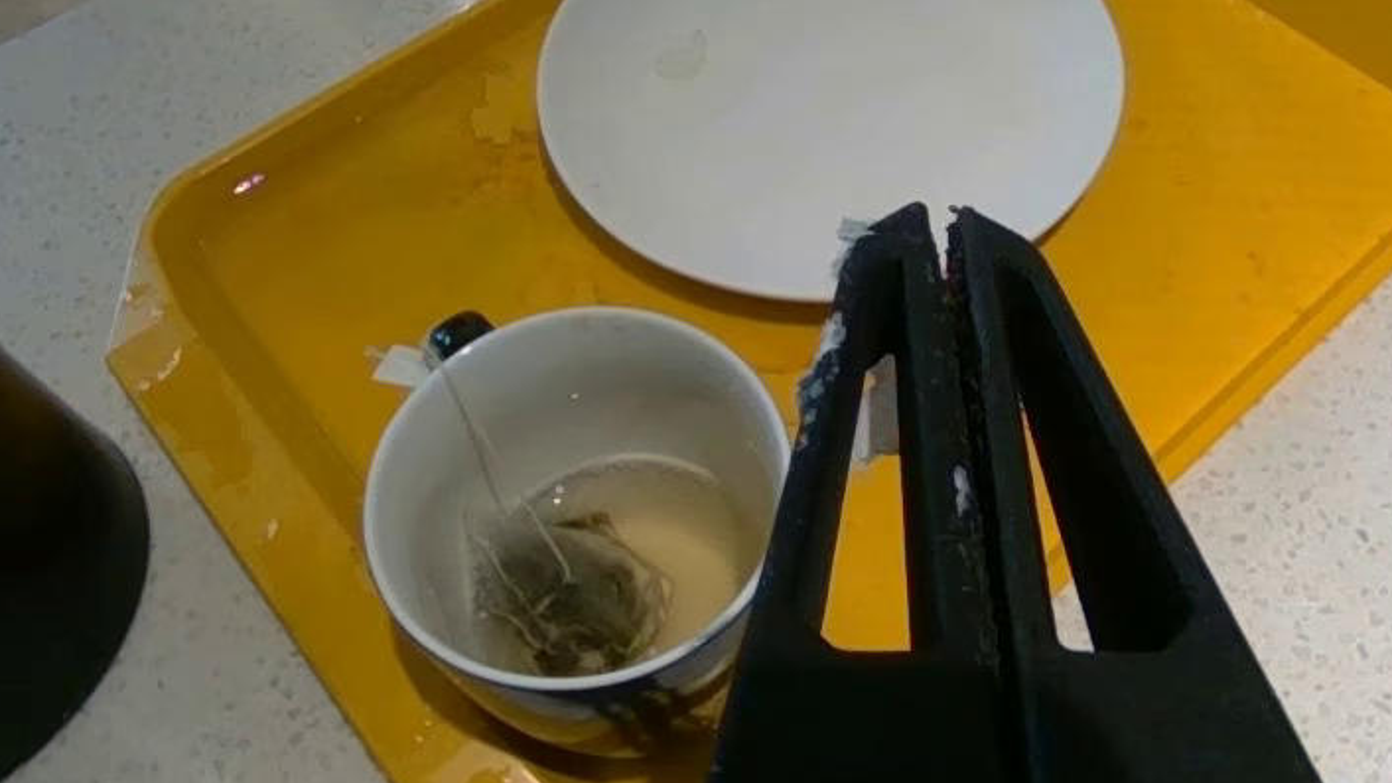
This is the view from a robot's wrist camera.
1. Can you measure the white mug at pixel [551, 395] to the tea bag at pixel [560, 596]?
Around 5.3 cm, point to point.
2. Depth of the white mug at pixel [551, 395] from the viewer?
The camera is 31.3 cm from the white mug at pixel [551, 395].
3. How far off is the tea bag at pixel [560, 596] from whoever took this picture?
32.4 cm from the camera.
